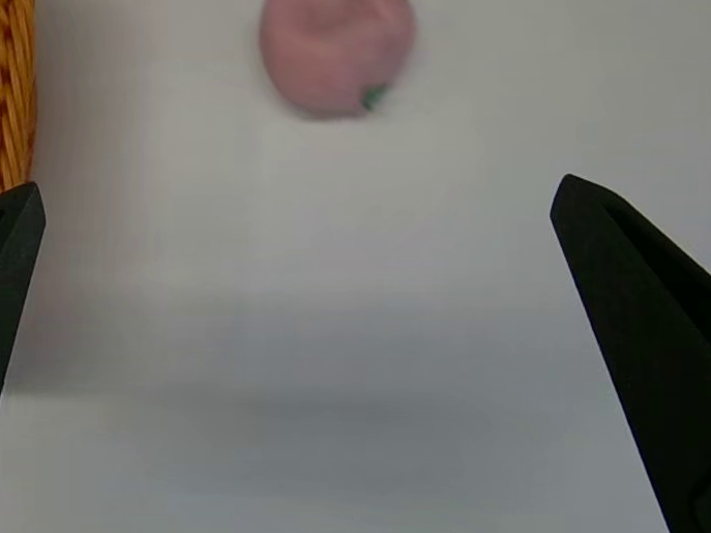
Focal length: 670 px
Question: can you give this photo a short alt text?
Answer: gripper above a white surface with a pink fruit-like object

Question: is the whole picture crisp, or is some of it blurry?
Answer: some of it is blurry

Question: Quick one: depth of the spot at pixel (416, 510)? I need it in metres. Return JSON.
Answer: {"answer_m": 0.331}

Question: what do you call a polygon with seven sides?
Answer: a heptagon

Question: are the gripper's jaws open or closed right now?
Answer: the jaws are wide open.

